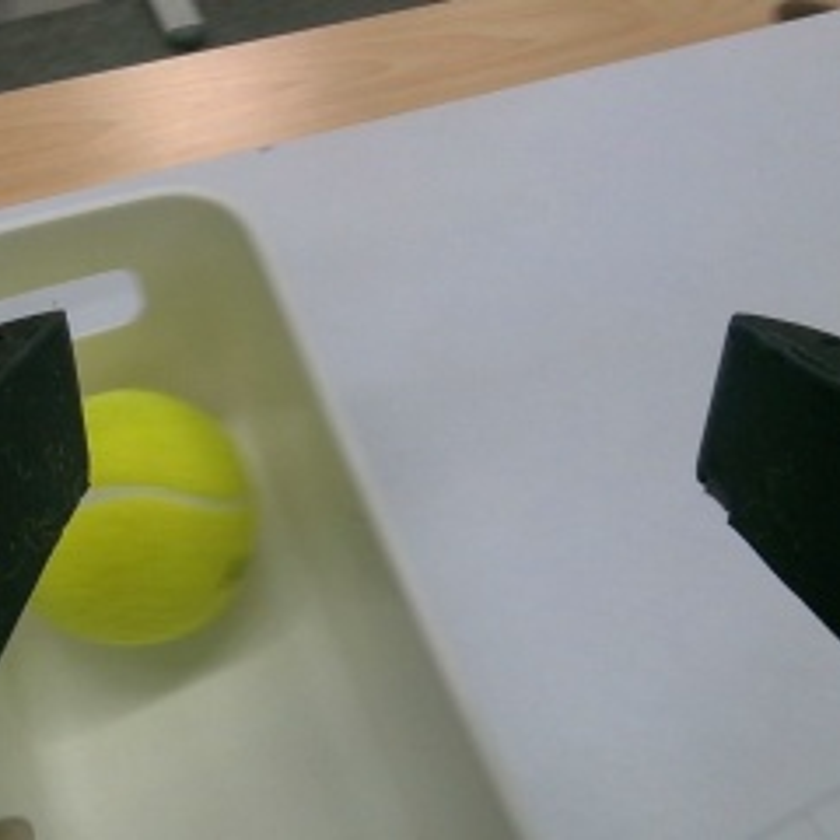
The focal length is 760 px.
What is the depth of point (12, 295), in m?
0.191
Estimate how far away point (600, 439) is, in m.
0.268
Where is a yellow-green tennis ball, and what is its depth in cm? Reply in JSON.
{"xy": [148, 561], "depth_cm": 18.3}
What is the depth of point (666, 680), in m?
0.227
